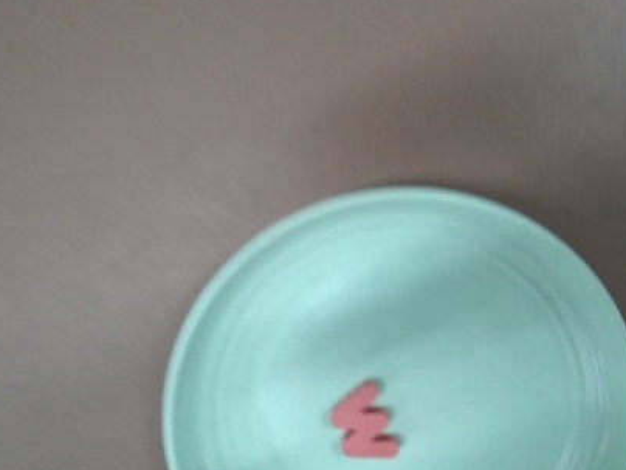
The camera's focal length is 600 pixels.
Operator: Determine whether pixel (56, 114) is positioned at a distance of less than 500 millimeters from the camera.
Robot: yes
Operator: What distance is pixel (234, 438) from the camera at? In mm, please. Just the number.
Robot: 262
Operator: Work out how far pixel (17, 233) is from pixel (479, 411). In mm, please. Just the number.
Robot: 217
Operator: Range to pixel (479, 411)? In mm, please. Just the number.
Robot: 256
